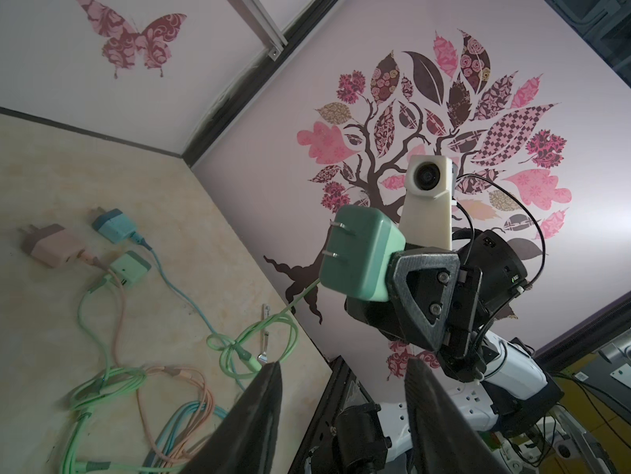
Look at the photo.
Relative to the camera, pixel [118, 83] sits at a depth of 59.9 cm.
The camera sees pixel [32, 271] at a depth of 36.6 cm.
The segment joining pixel [364, 126] and pixel [60, 98] has a length of 64.2 cm.
Seen from the camera, pixel [364, 126] lies at a depth of 70.5 cm.
The z-distance from the camera to pixel [60, 98] is 55.0 cm.
Weighing pixel [480, 54] against pixel [329, 264] for camera distance, the nearer is pixel [329, 264].
The segment joining pixel [480, 54] and pixel [287, 343] has a length of 80.5 cm.
